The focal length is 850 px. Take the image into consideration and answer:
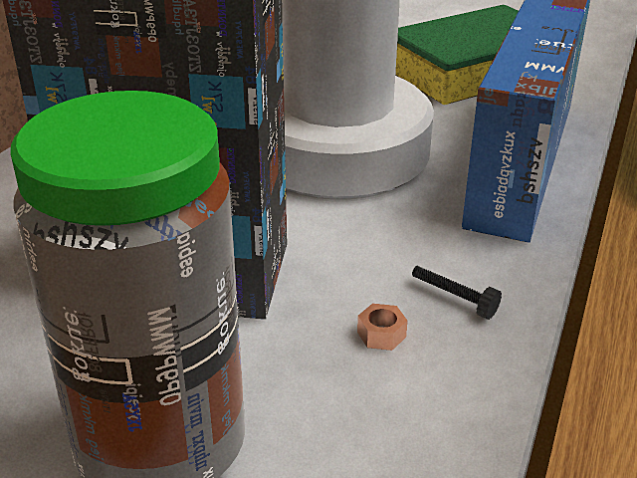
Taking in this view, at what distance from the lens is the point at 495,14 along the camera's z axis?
636 millimetres

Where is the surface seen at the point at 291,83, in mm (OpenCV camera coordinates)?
(-15, -87, 476)

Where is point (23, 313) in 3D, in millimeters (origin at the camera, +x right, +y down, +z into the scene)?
(-137, 35, 397)

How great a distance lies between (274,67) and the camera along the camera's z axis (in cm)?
36.2

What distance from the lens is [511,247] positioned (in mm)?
442

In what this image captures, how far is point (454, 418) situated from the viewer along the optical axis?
1.127 ft

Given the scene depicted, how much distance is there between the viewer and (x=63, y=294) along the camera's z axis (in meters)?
0.253

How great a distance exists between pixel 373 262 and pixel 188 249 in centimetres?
19.2

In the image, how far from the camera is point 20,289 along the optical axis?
41.2 centimetres

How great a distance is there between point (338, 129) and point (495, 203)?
0.097 meters

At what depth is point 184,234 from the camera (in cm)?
24.7

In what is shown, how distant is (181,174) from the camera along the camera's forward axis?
0.240 meters

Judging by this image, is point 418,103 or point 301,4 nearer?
point 301,4

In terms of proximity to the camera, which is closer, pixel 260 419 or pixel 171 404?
pixel 171 404

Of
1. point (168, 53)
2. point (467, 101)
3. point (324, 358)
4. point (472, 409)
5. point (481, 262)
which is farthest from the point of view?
point (467, 101)

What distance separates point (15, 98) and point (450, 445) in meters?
0.346

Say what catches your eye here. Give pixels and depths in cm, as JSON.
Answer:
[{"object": "box", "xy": [523, 118], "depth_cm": 40.9}, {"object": "nut", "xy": [382, 319], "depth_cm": 38.8}, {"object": "jar", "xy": [134, 282], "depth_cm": 24.7}, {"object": "bolt", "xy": [483, 300], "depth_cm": 38.7}]

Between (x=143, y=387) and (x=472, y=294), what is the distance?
179mm
